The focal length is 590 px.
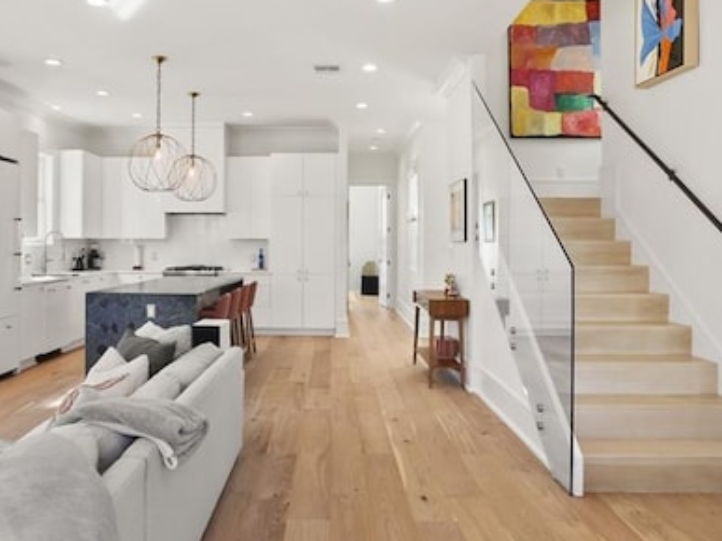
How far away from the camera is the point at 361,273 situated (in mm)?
14625

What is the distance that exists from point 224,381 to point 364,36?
304cm

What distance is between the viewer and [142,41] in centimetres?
471

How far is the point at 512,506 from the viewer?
10.2ft

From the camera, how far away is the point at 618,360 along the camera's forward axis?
4.06m

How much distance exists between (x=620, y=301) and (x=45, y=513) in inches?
164

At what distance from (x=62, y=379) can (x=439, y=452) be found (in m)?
3.71

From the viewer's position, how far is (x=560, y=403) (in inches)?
137

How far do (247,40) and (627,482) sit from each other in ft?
13.4

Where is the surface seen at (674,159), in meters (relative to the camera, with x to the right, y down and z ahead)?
(2.21, -0.80, 4.37)

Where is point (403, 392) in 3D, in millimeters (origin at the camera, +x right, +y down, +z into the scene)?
(358, 1070, 5328)

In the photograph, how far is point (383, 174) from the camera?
11.5 meters

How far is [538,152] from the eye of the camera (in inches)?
247

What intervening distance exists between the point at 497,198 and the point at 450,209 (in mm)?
1516

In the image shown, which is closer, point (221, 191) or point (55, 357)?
point (55, 357)

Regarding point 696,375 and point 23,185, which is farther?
point 23,185

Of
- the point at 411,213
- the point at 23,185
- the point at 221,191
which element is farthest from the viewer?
the point at 411,213

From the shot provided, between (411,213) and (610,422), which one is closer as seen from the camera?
(610,422)

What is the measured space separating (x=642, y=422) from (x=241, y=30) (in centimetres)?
391

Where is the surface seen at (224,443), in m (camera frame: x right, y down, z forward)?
(-0.72, 0.90, 3.08)

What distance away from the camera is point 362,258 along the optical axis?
1472 centimetres

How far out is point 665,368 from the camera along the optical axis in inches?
156

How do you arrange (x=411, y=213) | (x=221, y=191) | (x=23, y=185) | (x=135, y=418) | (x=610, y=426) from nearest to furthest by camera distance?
(x=135, y=418) < (x=610, y=426) < (x=23, y=185) < (x=221, y=191) < (x=411, y=213)
